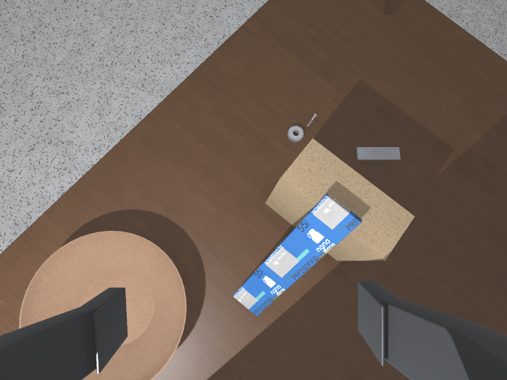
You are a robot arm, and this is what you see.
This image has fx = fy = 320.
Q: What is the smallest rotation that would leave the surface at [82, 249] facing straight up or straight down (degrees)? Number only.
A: 47
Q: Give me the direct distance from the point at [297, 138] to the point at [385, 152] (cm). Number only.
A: 14.3
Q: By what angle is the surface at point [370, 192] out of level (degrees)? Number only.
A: 0
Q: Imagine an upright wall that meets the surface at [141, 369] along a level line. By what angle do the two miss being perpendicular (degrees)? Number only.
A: 45
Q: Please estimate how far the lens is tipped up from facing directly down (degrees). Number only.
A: 13
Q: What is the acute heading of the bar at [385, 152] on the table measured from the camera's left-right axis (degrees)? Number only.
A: 1
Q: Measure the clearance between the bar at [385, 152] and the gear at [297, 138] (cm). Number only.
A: 8.7
